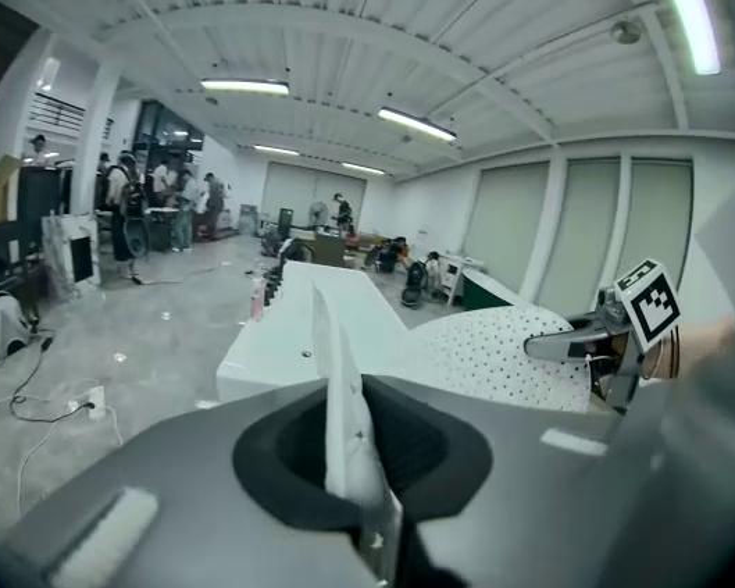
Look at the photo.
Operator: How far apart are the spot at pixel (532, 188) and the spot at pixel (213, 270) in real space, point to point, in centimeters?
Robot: about 511.0cm
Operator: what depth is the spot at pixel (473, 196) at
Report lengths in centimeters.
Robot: about 369.5cm
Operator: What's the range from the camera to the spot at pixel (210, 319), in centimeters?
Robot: about 164.2cm
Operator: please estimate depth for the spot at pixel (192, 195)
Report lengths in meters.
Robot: about 2.799m
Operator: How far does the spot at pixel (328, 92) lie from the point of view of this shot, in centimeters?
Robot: about 226.4cm
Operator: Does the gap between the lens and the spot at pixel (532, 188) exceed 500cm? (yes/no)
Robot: no
